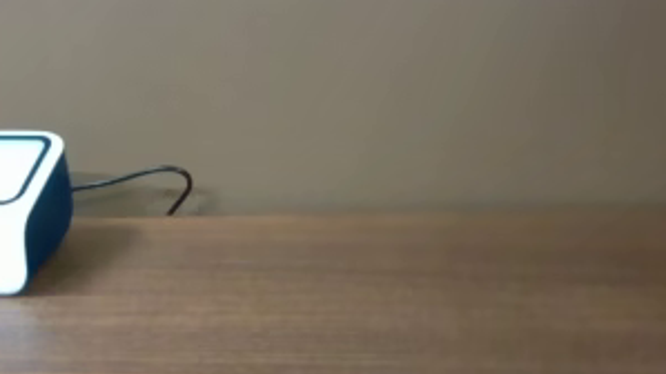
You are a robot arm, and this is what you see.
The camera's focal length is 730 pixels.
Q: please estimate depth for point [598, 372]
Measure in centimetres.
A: ~42.5 centimeters
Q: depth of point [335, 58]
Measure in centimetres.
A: ~60.0 centimeters
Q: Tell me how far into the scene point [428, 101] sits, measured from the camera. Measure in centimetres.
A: ~61.5 centimeters
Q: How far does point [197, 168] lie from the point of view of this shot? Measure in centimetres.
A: ~63.3 centimeters
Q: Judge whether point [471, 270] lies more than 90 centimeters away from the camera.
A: no
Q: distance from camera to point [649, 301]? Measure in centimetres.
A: ~50.0 centimeters
